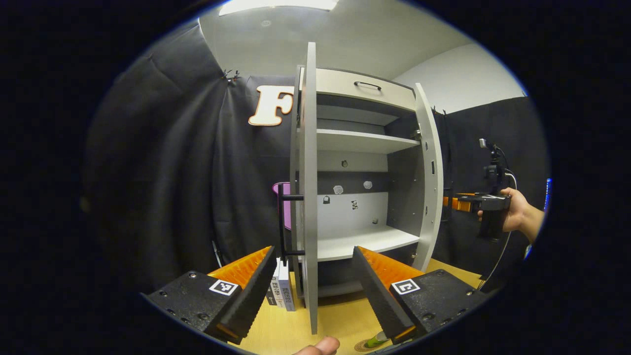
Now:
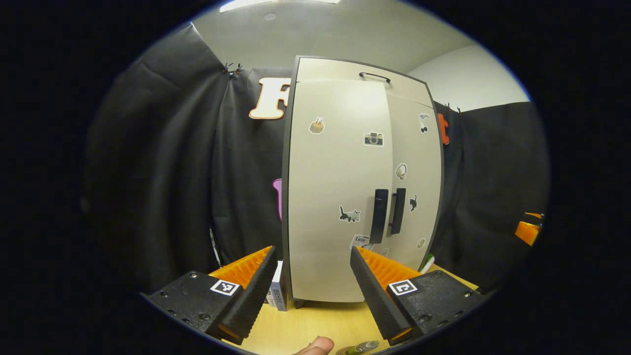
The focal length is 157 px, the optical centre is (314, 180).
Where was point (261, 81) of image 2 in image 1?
[259, 88]
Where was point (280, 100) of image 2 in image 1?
[278, 108]
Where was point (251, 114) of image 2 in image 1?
[250, 121]
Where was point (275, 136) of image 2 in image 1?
[273, 142]
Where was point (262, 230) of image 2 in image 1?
[262, 234]
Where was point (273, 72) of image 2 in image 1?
[271, 80]
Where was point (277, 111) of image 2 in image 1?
[276, 118]
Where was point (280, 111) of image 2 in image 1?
[278, 118]
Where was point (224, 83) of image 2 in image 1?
[222, 89]
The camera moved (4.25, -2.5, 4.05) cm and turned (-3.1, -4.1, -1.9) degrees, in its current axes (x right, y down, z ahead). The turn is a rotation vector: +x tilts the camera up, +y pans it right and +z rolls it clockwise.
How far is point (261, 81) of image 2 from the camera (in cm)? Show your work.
Match in image 1: (259, 88)
Lens distortion: too large to triangulate
Depth ≈ 64.5 cm
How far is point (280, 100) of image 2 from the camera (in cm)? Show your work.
Match in image 1: (278, 108)
Lens distortion: too large to triangulate
Depth ≈ 65.9 cm
